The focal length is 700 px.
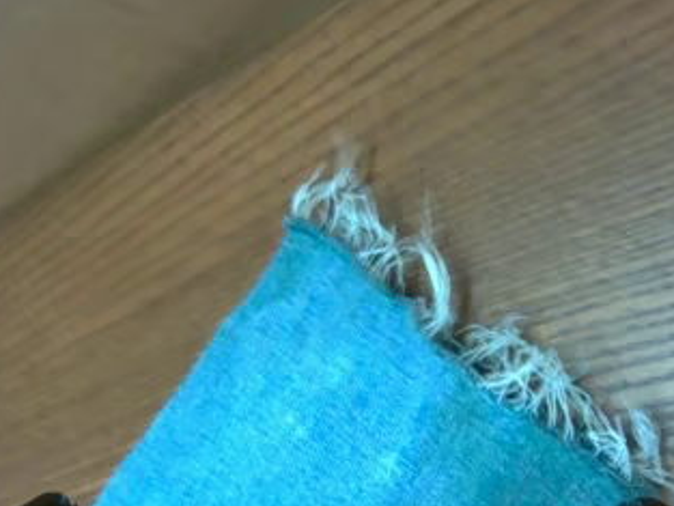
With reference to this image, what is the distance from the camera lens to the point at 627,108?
0.612 ft

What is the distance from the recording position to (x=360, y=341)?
213 millimetres

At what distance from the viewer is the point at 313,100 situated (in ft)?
0.805

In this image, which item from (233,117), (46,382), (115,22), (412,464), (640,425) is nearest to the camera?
(640,425)

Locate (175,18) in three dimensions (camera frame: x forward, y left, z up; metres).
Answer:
(0.244, 0.055, 0.081)

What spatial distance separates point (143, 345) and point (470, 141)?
0.144 meters

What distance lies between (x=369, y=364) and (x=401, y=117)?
79 millimetres

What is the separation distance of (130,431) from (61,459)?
4.0cm

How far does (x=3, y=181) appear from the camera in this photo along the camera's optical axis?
30.6 cm

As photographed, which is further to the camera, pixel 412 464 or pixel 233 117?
pixel 233 117

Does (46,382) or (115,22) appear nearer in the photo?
(115,22)

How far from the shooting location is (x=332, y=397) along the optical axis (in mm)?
214

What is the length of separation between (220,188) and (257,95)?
0.121 feet

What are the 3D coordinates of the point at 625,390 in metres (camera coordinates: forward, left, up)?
(0.172, -0.072, -0.034)

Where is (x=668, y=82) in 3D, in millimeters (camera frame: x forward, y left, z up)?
(182, -87, 44)

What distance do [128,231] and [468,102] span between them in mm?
147

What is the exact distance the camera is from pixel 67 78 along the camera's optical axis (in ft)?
0.834

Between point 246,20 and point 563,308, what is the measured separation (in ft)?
0.505

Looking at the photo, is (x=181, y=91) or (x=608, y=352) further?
(x=181, y=91)

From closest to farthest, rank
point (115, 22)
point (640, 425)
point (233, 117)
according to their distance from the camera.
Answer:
point (640, 425) < point (115, 22) < point (233, 117)

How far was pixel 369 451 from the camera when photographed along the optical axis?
8.04 inches

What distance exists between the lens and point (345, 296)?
0.220 meters

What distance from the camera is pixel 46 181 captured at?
1.044 feet
